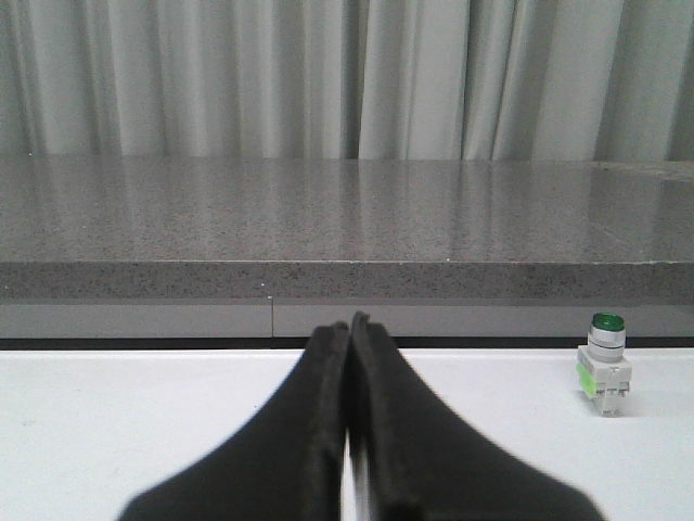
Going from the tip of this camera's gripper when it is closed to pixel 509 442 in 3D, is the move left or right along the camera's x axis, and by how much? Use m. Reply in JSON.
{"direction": "right", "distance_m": 0.123}

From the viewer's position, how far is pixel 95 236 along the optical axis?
1.866ft

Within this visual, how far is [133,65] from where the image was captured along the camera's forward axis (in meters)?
1.05

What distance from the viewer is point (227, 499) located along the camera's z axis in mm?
54

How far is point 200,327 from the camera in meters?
0.53

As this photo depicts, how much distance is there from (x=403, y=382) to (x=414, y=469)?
0.083ft

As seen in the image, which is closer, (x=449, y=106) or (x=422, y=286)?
(x=422, y=286)

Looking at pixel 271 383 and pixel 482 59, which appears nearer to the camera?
pixel 271 383

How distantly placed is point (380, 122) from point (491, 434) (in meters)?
0.79

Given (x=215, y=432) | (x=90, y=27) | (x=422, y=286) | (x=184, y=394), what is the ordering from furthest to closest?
(x=90, y=27) > (x=422, y=286) > (x=184, y=394) > (x=215, y=432)

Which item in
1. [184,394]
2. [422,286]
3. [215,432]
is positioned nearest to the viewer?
[215,432]

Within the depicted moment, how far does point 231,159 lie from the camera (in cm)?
105.7

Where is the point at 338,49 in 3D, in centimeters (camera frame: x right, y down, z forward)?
(-1.8, -36.7, 104.3)

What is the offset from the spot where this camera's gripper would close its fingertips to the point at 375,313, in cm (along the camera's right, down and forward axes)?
(2.8, 4.1, 41.2)

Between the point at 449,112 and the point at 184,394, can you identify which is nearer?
the point at 184,394

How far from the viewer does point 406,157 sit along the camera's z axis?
1.12 m

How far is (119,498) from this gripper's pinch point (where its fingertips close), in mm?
308

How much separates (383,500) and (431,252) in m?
0.49

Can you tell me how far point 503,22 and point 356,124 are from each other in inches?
13.47

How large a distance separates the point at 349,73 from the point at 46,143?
616 millimetres

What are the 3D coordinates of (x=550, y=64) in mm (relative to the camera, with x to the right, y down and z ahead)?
(418, -358, 1112)

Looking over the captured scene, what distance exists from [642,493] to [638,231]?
0.33 meters

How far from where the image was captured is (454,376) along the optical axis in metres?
0.50

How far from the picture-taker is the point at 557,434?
42.0 cm

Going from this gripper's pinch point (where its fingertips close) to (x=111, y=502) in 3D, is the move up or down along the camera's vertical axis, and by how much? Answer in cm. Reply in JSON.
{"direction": "down", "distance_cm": 13.6}

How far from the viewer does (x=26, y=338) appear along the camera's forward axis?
0.52 meters

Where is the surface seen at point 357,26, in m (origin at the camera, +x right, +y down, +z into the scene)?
(0.018, -0.414, 1.052)
